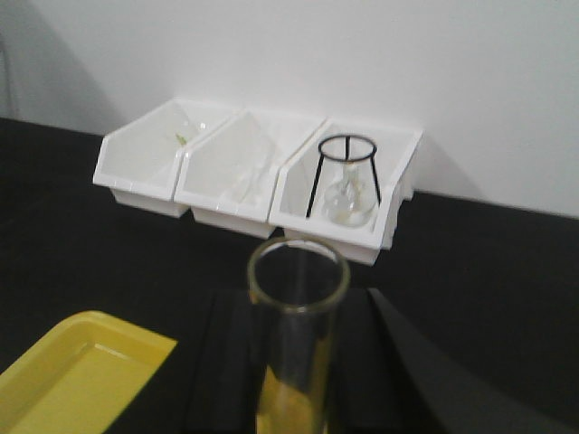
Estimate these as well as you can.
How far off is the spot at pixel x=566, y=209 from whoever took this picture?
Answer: 66.9 cm
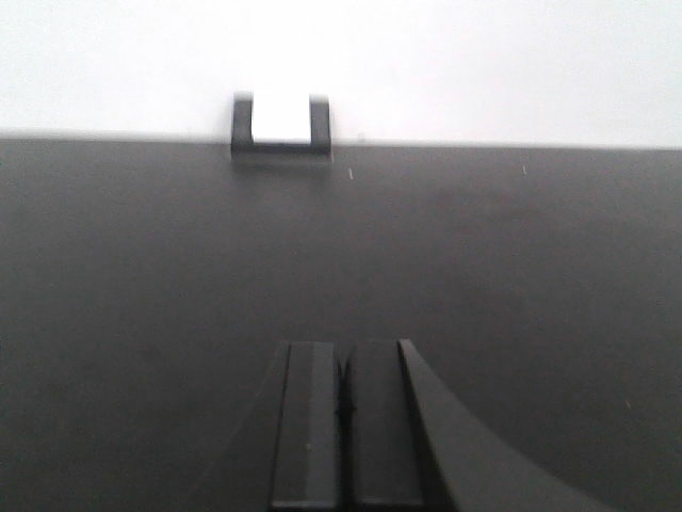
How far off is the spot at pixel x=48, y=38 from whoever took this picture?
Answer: 75.8 cm
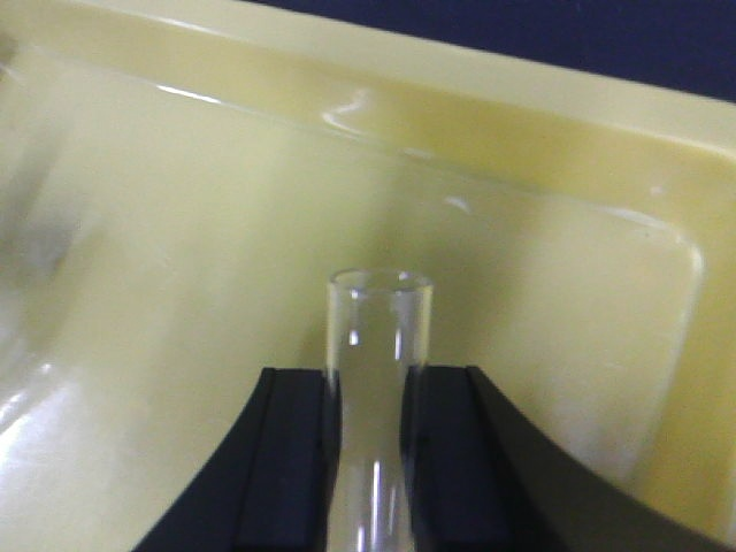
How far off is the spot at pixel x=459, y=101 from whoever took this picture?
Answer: 16.9 cm
